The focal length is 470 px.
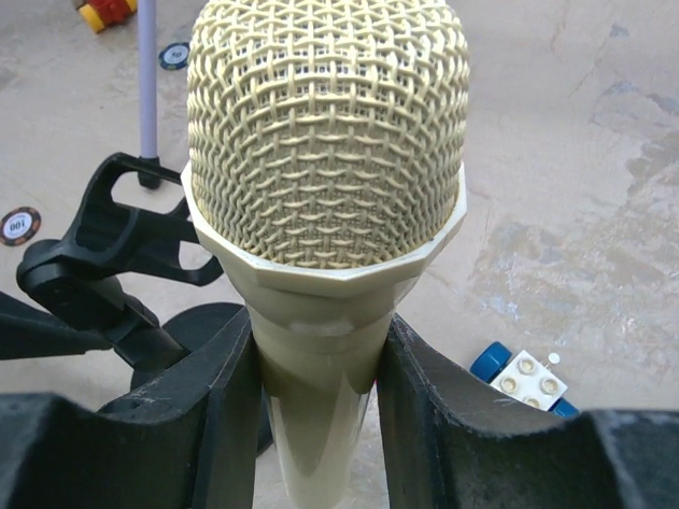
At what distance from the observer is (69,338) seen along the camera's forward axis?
0.766ft

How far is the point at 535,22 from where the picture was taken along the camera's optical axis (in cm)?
44.9

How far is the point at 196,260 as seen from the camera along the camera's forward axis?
1.205 feet

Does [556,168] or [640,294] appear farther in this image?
[556,168]

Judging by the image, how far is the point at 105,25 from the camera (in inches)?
20.33

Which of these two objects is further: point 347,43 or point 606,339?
point 606,339

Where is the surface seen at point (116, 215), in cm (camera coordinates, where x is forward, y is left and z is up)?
(16.8, 8.1, 1.4)

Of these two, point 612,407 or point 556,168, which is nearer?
point 612,407

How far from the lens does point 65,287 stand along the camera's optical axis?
0.162 metres

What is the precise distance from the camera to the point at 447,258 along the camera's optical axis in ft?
1.132

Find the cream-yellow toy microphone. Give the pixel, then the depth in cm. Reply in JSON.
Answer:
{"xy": [325, 180], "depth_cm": 6.8}

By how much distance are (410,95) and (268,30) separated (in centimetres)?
2.2

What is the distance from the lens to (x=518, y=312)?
12.62 inches

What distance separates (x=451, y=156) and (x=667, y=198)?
1.151 ft

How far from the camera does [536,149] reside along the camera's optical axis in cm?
38.1

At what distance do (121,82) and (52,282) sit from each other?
0.392 metres

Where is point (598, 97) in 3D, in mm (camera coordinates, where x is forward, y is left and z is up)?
(398, -218, 132)

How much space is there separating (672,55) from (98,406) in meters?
0.543
